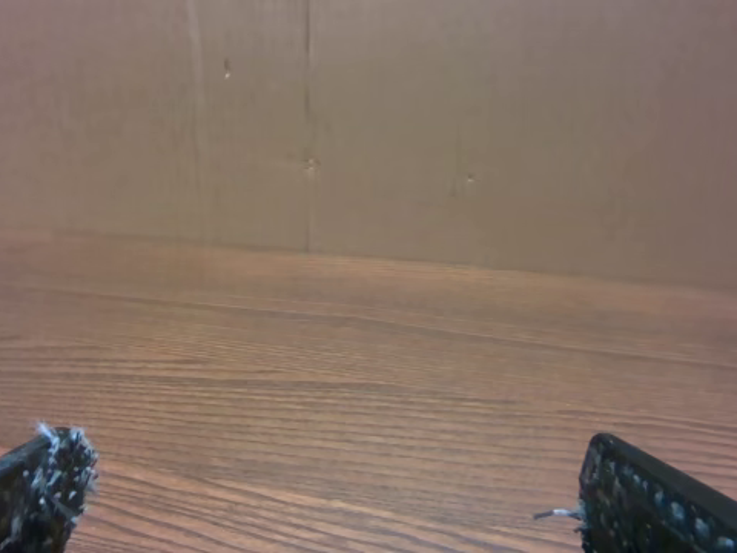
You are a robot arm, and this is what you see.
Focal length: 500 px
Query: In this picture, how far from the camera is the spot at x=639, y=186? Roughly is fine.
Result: 57 cm
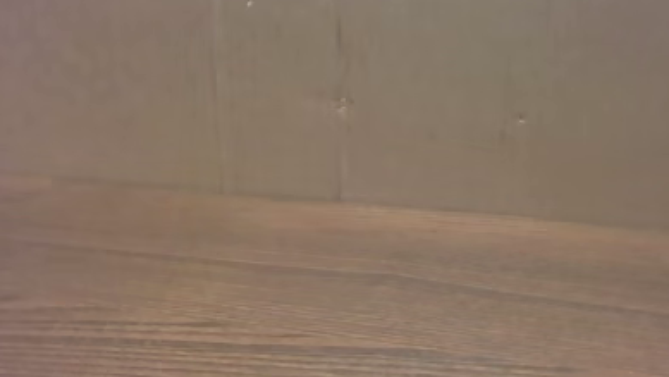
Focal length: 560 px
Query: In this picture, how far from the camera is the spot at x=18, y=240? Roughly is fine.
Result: 59 cm
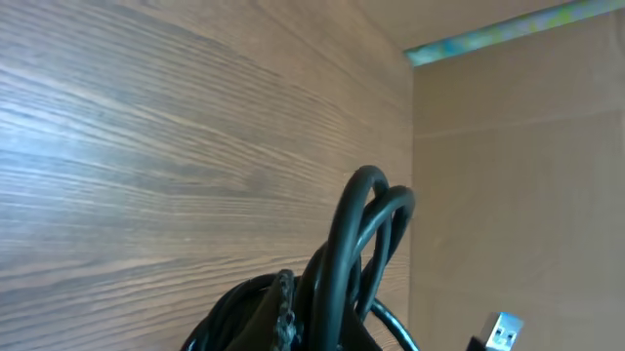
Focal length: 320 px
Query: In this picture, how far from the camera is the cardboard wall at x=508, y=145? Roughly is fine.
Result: 72 cm
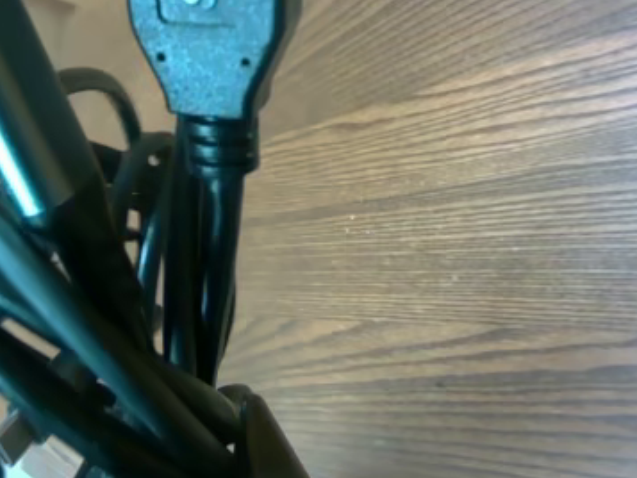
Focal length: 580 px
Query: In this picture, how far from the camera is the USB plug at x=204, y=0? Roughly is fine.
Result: 8 cm
